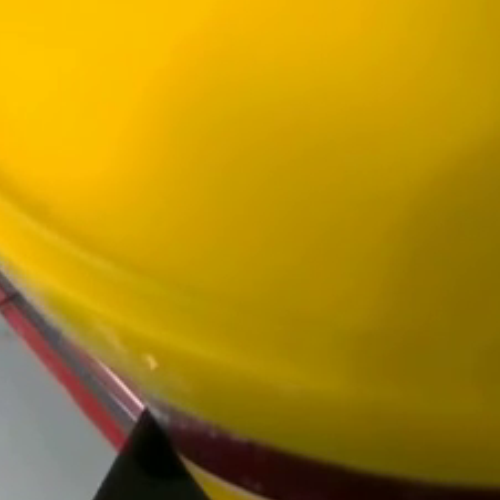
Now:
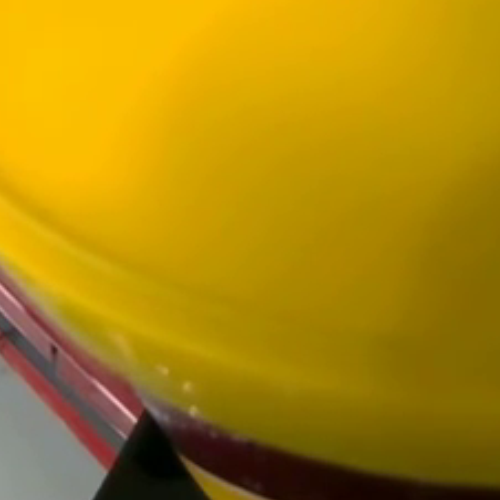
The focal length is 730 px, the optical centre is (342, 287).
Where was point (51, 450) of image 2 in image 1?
[53, 417]
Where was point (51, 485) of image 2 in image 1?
[51, 452]
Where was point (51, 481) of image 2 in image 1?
[52, 448]
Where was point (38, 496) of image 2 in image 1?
[38, 463]
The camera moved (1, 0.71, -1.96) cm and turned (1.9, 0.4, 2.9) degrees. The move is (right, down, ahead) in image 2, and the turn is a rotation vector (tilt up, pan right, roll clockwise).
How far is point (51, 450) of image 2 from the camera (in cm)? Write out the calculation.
In image 1: (53, 417)
Lens distortion: small
With the camera's turn undone = (53, 417) rotated by (-1.9, -0.4, -2.9) degrees = (53, 457)
Shift in y = 457 - 450 = 7 px, too small to triangulate
Depth ≈ 128.4 cm
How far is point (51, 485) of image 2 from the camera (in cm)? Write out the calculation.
In image 1: (51, 452)
Lens distortion: small
With the camera's turn undone = (51, 452) rotated by (-1.9, -0.4, -2.9) degrees = (52, 493)
Shift in y = 493 - 485 = 8 px, too small to triangulate
Depth ≈ 125.3 cm
